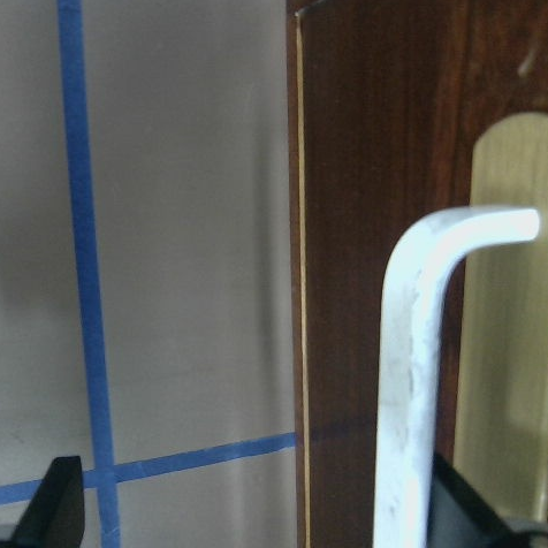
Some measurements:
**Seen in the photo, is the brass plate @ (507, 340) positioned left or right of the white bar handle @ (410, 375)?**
right

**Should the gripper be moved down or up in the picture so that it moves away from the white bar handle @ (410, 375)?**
down

